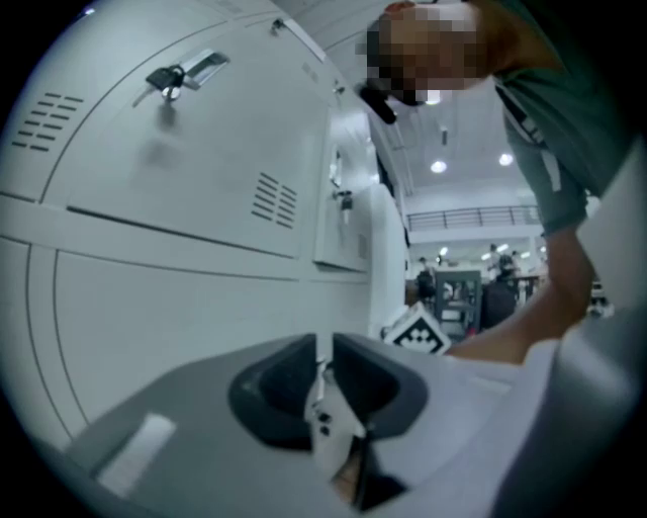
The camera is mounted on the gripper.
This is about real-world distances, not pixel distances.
Question: Work out how far the spot at pixel <292, 322> is from the spot at pixel <464, 220>.
Answer: 7.42 m

Question: Work out how far the spot at pixel <287, 284> is from the spot at pixel <408, 214>.
Answer: 7.19 m

Question: Work out how far the spot at pixel <438, 196> is from the spot at pixel <271, 284>.
Answer: 7.65 m

Question: Estimate the distance from the camera to the spot at pixel <460, 227>.
Answer: 4.88 m

Question: How far does the camera sit from the spot at pixel <408, 214>?
Answer: 6.07 m

Question: What's the distance to the spot at pixel <271, 284> from the camera position?
Answer: 0.18 m

Question: Range to the spot at pixel <287, 284>?
Answer: 0.20 m

Question: Which one's further back, the spot at pixel <438, 196> or the spot at pixel <292, 322>?
Answer: the spot at pixel <438, 196>

